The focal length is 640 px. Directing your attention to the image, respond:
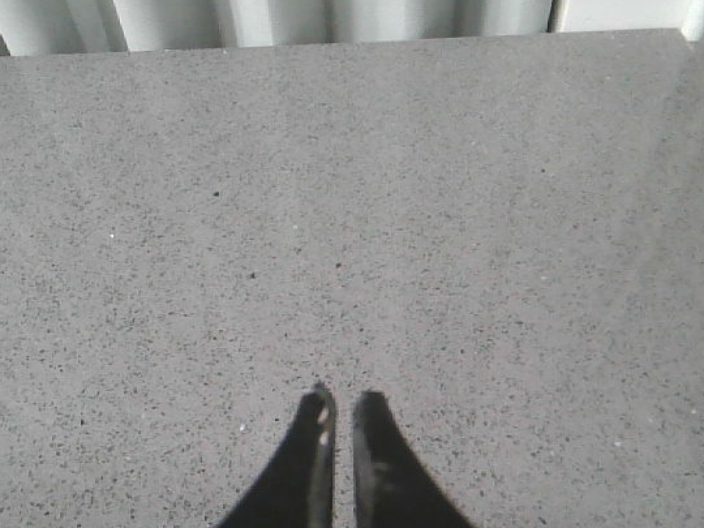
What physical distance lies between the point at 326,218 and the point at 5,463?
10.07 inches

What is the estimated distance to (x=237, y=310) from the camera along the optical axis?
1.377 ft

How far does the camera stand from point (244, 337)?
1.330ft

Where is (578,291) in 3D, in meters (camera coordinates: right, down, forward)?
(0.147, 0.018, 0.419)

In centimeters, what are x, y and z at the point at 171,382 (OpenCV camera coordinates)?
(-11.0, 7.2, 38.6)

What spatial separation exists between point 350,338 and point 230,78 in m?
0.318

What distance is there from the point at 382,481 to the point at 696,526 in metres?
0.308

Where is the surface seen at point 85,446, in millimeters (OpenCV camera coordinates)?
(-151, 103, 360)

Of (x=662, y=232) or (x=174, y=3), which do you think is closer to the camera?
(x=662, y=232)

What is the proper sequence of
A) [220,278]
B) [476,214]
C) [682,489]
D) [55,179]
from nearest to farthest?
[682,489] → [220,278] → [476,214] → [55,179]

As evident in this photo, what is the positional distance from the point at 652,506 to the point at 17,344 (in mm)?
381

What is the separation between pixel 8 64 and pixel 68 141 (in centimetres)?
15.9

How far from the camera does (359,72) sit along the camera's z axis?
59.7 cm

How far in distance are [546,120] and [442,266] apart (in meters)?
0.185

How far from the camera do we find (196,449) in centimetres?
35.7

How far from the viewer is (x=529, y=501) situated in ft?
1.090

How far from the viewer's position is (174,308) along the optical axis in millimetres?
423

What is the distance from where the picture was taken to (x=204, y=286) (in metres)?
0.435

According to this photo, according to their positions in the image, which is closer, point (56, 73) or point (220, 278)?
point (220, 278)

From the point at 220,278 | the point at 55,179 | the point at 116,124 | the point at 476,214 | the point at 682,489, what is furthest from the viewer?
the point at 116,124

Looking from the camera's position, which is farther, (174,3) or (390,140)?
(174,3)

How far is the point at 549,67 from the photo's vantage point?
1.924ft

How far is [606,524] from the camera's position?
32.3 centimetres
